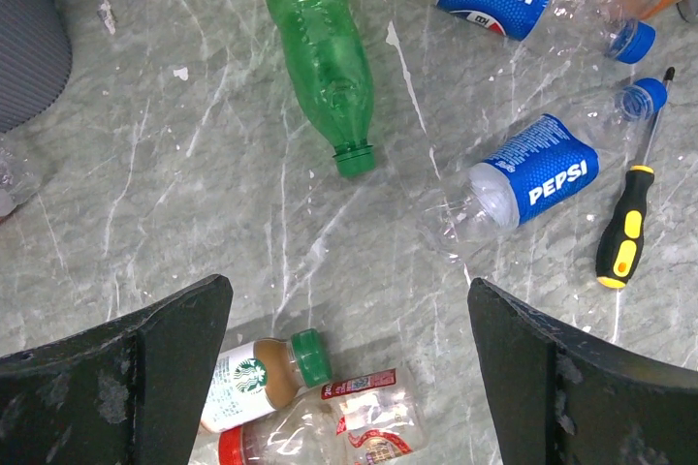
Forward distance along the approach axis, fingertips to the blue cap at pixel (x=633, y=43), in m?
roughly 0.25 metres

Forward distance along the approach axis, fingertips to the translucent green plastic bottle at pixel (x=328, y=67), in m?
roughly 0.20 metres

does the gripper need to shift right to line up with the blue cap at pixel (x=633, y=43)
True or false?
true

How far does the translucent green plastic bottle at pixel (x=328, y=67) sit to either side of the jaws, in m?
0.02 metres left

